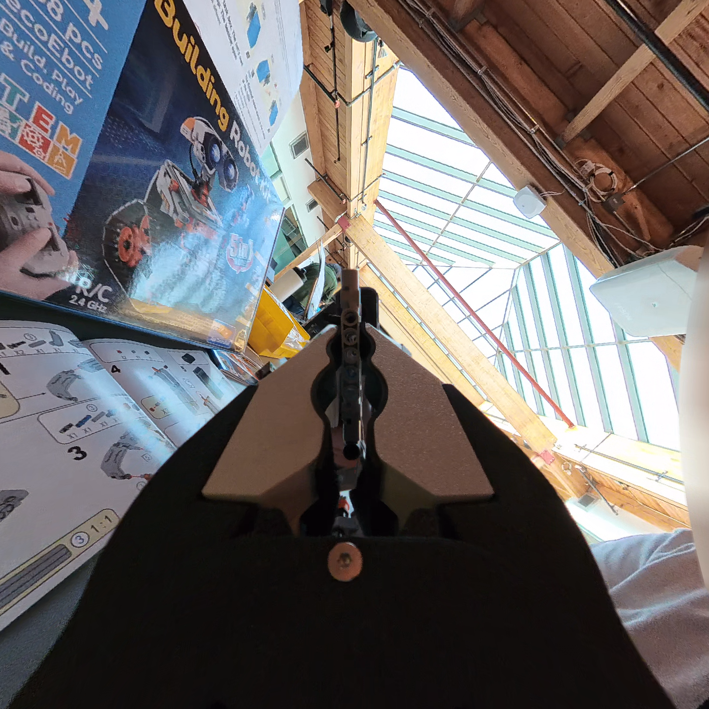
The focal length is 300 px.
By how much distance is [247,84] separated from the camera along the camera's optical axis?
39.0cm

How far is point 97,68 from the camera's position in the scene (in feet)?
0.526

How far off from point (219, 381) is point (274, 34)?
453 mm

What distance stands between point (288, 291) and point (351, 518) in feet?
3.341

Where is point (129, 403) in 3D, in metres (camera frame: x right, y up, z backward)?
(-0.141, -0.031, -0.186)

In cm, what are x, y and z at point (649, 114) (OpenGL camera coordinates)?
(200.0, 162.7, -201.7)

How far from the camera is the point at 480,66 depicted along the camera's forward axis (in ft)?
7.649

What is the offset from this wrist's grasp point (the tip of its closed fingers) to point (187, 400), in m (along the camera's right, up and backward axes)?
(-0.146, -0.054, -0.108)

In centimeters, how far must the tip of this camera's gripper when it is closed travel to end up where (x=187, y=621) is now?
12.4

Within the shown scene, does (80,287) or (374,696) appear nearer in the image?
(374,696)

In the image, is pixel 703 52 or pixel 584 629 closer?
pixel 584 629

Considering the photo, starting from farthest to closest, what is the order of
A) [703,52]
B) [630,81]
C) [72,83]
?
1. [630,81]
2. [703,52]
3. [72,83]

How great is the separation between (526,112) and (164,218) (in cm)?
310.9

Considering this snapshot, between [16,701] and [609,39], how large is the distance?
3.272 m

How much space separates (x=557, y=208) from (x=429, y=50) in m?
1.627

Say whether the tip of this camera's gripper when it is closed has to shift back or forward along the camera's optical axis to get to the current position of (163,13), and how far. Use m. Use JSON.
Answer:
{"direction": "forward", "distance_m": 0.037}

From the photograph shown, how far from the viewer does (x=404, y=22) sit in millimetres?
2364

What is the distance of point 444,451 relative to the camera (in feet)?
0.241

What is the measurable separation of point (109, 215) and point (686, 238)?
3507mm

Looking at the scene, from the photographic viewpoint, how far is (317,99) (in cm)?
499.4

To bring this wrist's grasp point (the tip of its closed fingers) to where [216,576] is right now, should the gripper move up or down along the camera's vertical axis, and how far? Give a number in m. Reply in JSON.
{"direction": "down", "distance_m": 0.051}

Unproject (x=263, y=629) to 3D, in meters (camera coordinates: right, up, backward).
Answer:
(-0.013, -0.040, -0.043)

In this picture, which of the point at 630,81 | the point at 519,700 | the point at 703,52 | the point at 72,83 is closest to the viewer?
the point at 519,700

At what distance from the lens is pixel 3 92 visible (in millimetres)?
128

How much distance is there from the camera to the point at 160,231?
22.3 cm

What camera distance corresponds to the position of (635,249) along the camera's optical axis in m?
2.319

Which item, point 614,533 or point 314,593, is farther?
point 614,533
